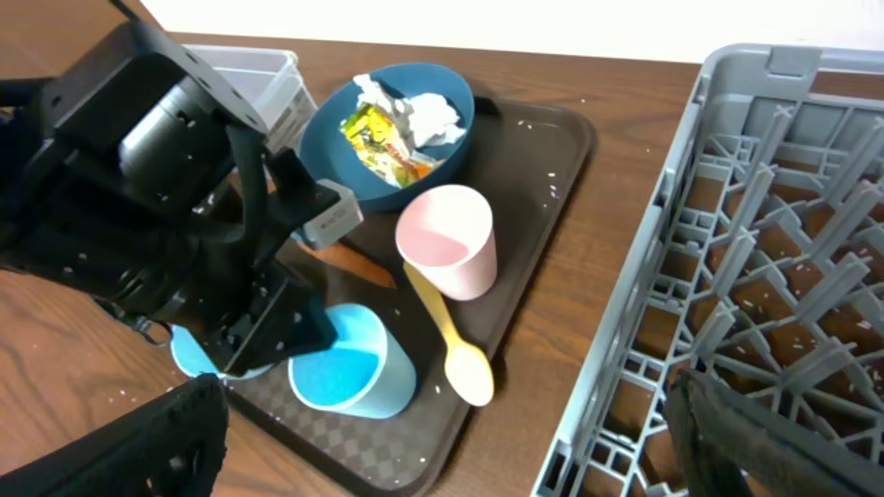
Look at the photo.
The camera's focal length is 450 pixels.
1. Would a straight-line move of 70 centimeters from the gripper's fingertips be enough to reach the black tray at 381,456? (Y/N)
Y.
2. Based on this photo, does the end effector appear right of the light blue cup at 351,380? (Y/N)
Y.
3. In this photo, which way must the black tray at 381,456 travel vertically to reach the light blue cup: up or down?
Up.
